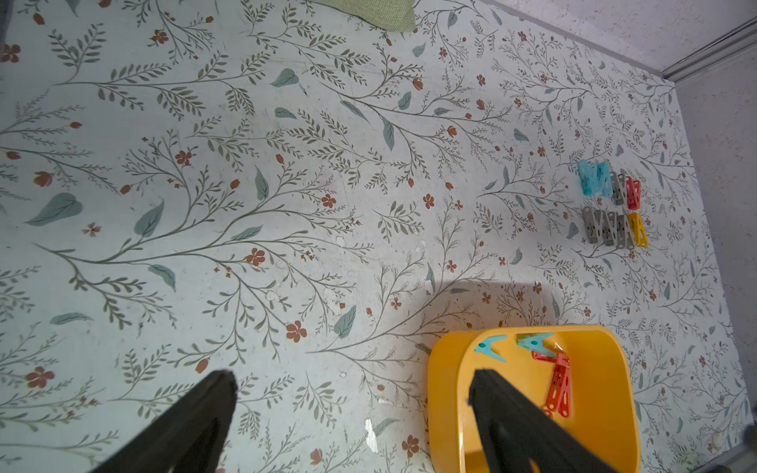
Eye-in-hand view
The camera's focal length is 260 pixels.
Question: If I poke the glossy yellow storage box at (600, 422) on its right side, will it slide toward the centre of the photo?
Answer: yes

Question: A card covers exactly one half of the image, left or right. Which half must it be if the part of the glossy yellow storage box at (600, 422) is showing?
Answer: left

